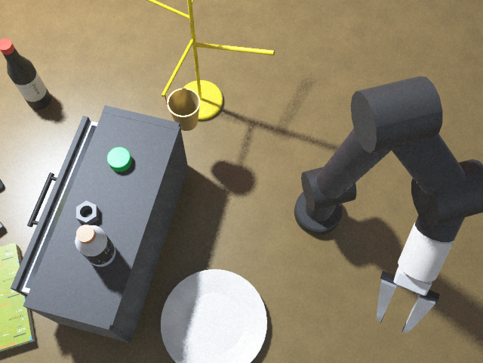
The real width of the cup at pixel [184, 107] is roughly 6.7 centimeters.
Comparing how far the bottle at pixel [25, 77] and the cylinder at pixel [119, 159] are from the camera, the farther is the bottle.
The physical width of the cylinder at pixel [119, 159] comes out to 4.4 centimeters.
